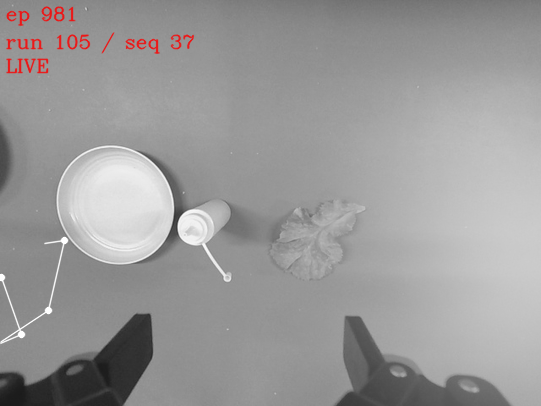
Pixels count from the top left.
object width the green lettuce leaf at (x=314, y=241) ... 10.1 centimetres
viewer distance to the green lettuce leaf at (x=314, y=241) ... 54.5 centimetres
